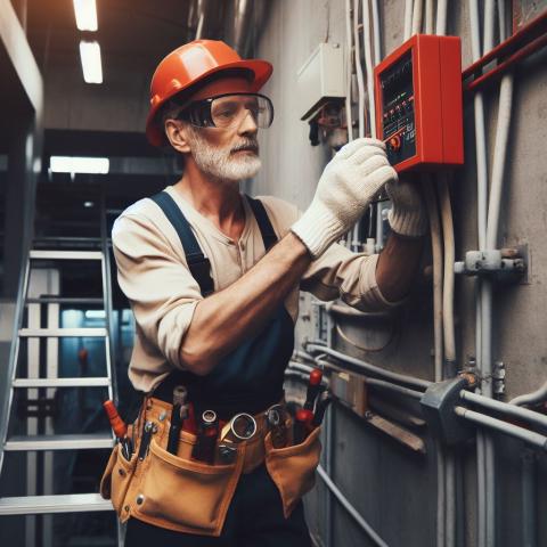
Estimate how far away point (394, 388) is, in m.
1.659
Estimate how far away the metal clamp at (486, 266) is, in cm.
115.7
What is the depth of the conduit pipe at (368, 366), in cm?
180.6
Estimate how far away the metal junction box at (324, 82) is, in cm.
207.6
